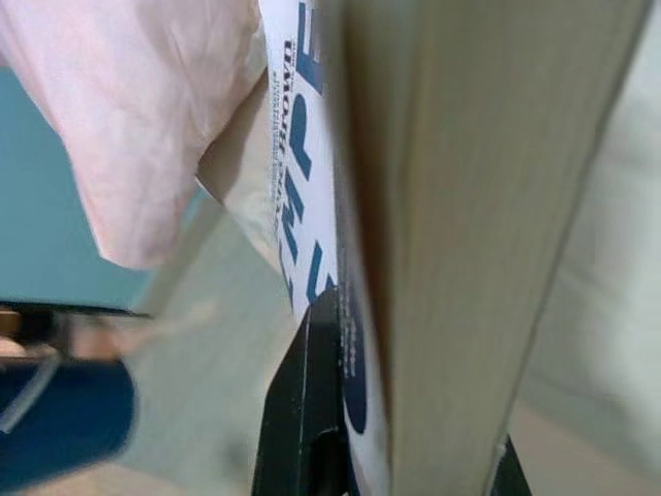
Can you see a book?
yes
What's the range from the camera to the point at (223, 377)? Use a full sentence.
The distance between the lens and the point at (223, 377) is 33.3 in.
